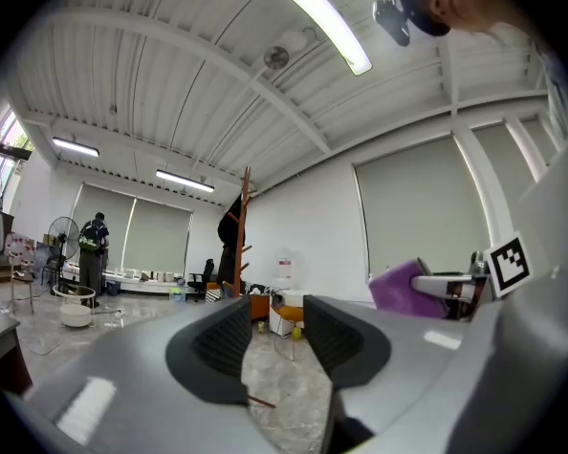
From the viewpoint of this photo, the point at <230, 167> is 2.621 m away.
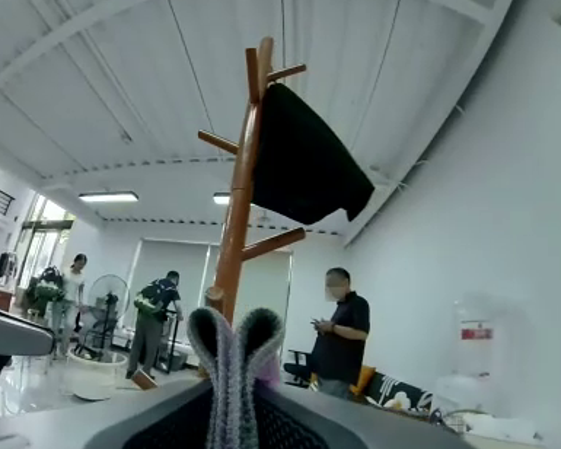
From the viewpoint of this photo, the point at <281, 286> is 4.013 m away.
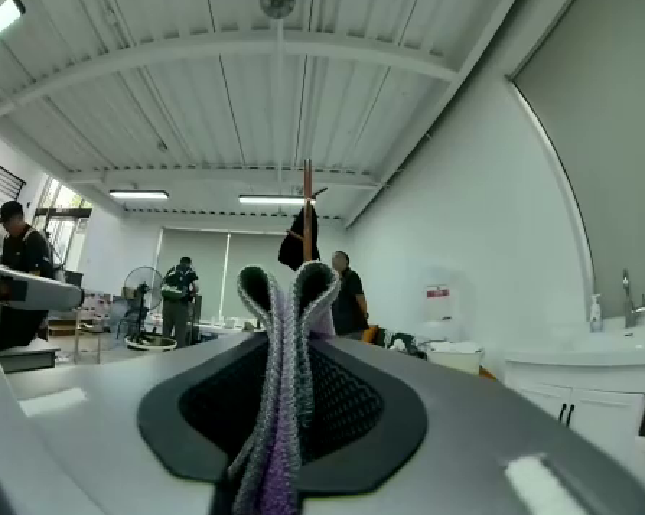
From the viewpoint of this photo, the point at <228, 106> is 1.723 m away.
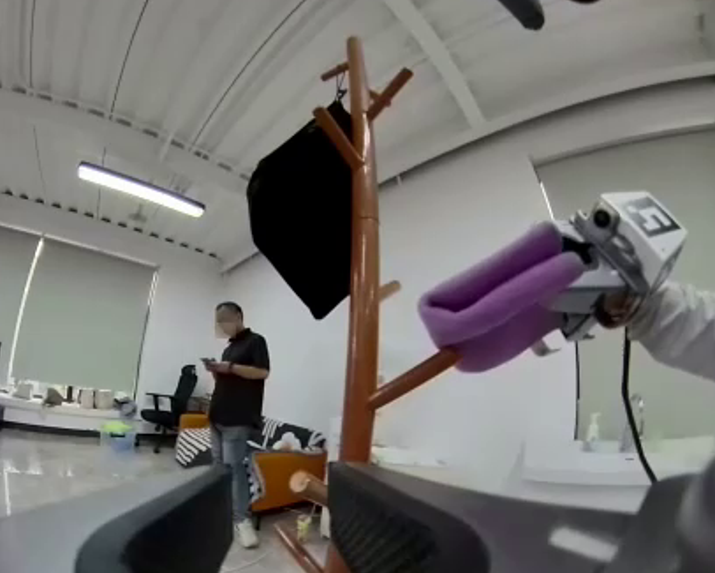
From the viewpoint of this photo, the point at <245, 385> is 1.447 m away.
